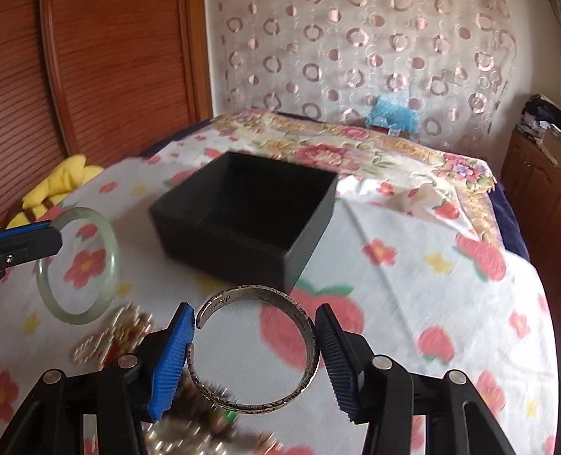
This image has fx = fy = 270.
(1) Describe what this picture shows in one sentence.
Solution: Two black grippers, each with a ring-shaped bangle, reach over a bed with a fruit-and-flower print sheet, where a black open-topped box and a pile of jewelry lie.
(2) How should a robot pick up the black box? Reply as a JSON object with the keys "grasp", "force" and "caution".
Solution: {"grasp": "pinch one of the upright side walls near the rim", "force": "gentle but firm", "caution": "keep it level while lifting and avoid snagging the sheet below"}
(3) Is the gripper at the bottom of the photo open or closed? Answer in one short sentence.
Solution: It is open, with its two fingers spread apart.
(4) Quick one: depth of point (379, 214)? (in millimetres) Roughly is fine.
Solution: 297 mm
